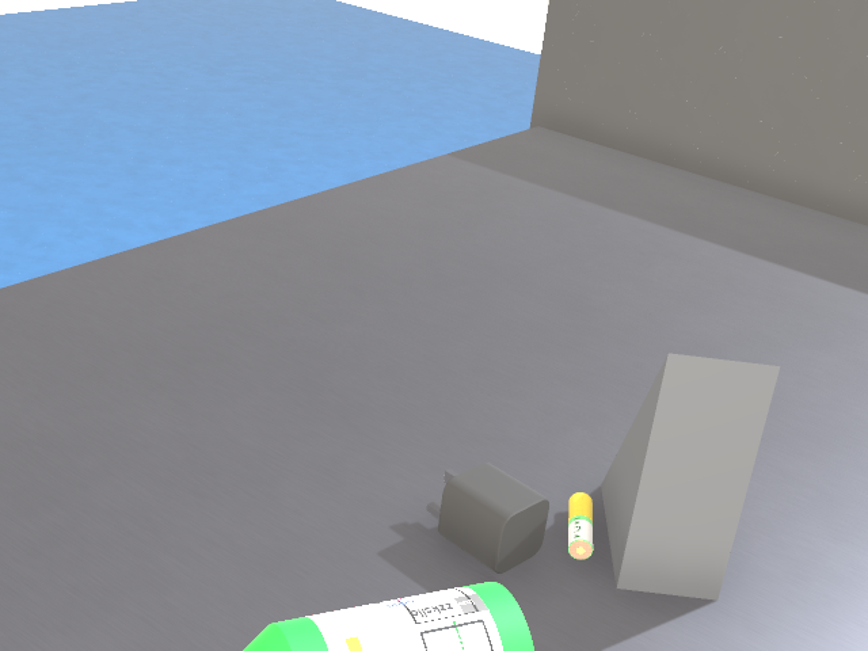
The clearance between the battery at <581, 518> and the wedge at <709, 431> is 0.4 inches.
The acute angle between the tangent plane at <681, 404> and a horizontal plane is 90 degrees.
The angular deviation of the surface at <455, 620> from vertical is 78 degrees.
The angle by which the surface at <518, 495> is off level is 0 degrees.
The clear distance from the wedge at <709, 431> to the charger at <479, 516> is 1.6 inches.
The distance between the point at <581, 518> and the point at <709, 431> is 4.5 inches.
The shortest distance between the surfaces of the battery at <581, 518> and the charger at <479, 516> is 0.6 inches.
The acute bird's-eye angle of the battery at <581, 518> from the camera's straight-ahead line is 3 degrees.
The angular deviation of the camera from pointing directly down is 65 degrees.
